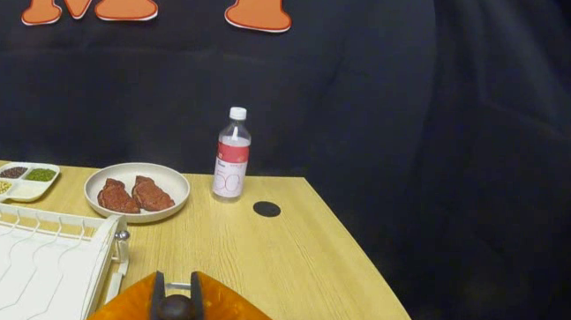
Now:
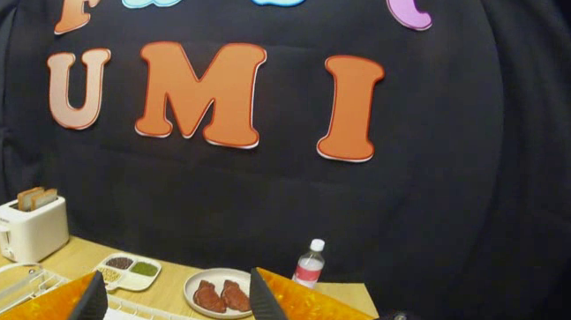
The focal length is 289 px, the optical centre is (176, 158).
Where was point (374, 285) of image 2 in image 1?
[317, 178]
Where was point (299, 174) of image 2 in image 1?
[207, 46]
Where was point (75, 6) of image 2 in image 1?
out of view
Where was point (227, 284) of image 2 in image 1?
[138, 180]
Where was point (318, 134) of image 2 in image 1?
[225, 3]
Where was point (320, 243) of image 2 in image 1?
[242, 111]
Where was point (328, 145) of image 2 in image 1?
[238, 13]
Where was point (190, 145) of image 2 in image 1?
[81, 27]
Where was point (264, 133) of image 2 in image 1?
[163, 4]
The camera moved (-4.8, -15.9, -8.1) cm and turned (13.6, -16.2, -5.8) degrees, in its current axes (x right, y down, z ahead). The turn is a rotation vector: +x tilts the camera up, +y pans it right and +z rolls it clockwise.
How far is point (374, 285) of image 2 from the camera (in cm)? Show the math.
Same point in image 1: (317, 178)
Lens distortion: too large to triangulate
Depth ≈ 59.0 cm
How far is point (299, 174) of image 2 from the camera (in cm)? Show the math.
Same point in image 1: (207, 46)
Lens distortion: too large to triangulate
Depth ≈ 65.1 cm
